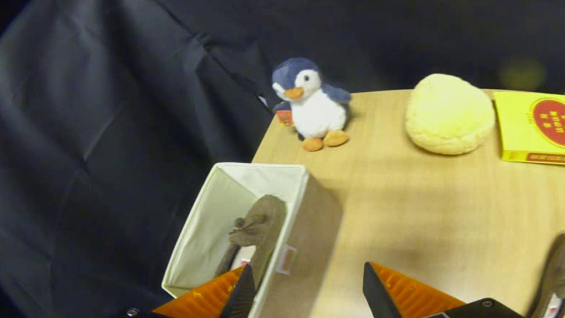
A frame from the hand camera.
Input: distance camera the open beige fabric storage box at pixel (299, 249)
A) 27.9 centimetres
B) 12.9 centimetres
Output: A
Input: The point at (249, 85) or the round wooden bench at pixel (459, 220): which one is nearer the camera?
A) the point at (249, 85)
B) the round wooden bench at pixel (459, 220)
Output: B
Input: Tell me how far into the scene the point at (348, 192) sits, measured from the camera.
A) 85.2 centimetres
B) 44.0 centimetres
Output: B
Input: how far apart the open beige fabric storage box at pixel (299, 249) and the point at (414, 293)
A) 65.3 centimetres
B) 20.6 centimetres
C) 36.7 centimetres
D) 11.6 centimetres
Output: B
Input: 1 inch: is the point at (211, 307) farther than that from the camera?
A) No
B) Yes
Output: B
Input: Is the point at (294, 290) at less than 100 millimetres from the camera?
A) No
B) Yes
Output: A
